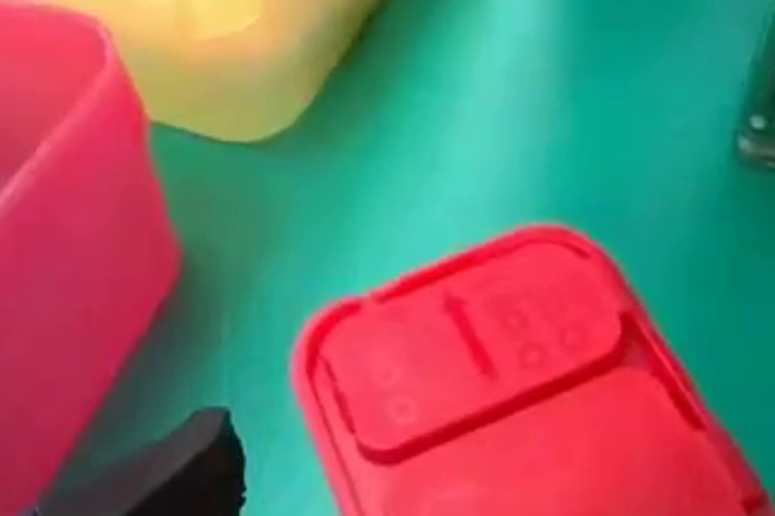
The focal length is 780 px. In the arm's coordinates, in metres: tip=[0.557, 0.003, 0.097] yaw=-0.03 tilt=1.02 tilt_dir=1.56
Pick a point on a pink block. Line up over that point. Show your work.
Pink block: at (546, 471)
Where the gripper would land: (517, 450)
Offset right in the picture ≈ 0.002 m
Offset up in the picture ≈ -0.011 m
Picture right, in the arm's axes = (cos(yaw), sin(yaw)) = (cos(-0.03), sin(-0.03)) = (1.000, -0.030)
Picture up, in the arm's axes = (-sin(yaw), cos(yaw)) = (0.030, 1.000)
Move = offset right × picture right + offset up × picture up = 0.002 × (1.000, -0.030) + (-0.011) × (0.030, 1.000) = (0.002, -0.011) m
New position = tip + move = (0.557, 0.003) + (0.002, -0.011) = (0.559, -0.008) m
Length of the move = √(0.002² + (-0.011)²) = 0.011 m
Lined up before moving (within 0.02 m)? 0.011 < 0.02, so yes
